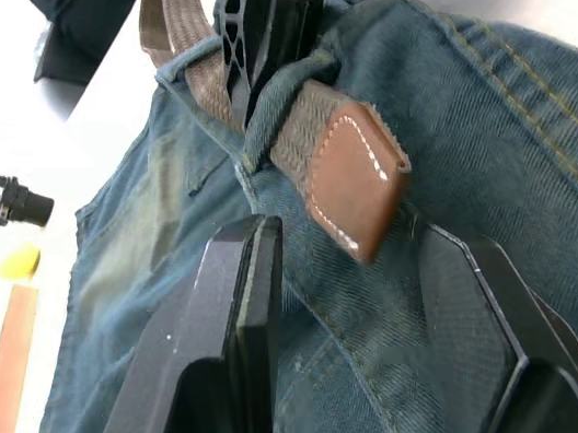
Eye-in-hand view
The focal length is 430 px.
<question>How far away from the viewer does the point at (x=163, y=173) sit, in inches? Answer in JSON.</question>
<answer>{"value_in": 14}</answer>
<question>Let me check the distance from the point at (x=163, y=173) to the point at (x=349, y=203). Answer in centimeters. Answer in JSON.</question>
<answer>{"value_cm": 28}</answer>
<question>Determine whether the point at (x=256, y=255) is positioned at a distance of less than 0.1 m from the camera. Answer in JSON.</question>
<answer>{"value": true}</answer>
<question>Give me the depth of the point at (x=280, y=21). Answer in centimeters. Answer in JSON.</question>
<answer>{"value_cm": 14}</answer>
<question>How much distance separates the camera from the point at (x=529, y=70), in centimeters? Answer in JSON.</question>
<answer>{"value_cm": 11}</answer>
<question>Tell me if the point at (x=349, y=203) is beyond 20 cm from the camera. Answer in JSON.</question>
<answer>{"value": false}</answer>
